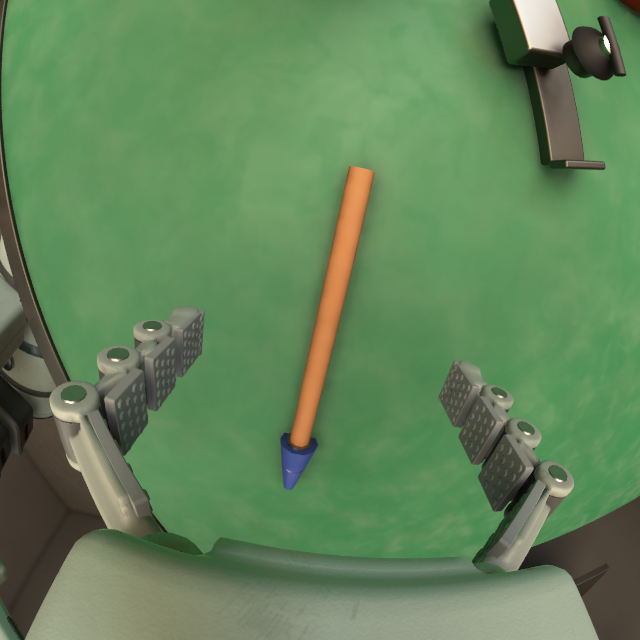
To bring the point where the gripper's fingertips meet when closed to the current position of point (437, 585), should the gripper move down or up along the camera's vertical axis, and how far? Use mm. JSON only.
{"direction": "down", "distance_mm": 22}

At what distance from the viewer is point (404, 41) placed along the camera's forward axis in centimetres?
15.8

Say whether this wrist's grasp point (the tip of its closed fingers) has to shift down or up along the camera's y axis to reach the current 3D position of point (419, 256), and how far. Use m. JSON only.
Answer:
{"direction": "up", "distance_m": 0.059}

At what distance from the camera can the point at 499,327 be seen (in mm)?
228

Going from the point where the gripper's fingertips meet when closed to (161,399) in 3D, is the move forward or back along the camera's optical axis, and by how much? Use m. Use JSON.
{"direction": "back", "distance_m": 0.041}

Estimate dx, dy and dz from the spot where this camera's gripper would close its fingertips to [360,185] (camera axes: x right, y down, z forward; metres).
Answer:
(0.020, -0.095, 0.034)

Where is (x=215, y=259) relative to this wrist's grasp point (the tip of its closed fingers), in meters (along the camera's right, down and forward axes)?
(-0.075, -0.058, 0.068)

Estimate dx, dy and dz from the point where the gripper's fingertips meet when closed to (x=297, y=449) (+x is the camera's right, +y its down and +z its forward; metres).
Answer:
(-0.022, 0.086, 0.103)

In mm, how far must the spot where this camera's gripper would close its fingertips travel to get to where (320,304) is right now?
71

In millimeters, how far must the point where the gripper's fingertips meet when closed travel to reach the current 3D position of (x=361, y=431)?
143

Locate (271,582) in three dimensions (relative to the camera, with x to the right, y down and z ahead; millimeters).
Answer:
(-6, 34, 33)

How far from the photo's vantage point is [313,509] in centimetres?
30.8

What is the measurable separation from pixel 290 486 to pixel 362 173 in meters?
0.260

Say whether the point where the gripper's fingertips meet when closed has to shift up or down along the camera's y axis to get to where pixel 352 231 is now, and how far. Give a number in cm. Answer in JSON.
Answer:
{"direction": "up", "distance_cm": 7.0}

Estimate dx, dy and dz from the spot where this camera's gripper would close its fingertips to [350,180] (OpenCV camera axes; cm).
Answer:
(1.4, -9.9, 3.5)

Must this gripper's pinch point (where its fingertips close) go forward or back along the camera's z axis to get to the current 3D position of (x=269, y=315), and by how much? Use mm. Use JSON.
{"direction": "forward", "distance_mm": 82}

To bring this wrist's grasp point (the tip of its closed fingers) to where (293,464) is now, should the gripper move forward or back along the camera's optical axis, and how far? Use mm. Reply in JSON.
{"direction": "forward", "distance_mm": 107}

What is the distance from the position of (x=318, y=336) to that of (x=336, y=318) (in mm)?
17

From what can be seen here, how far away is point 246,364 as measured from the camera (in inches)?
9.67
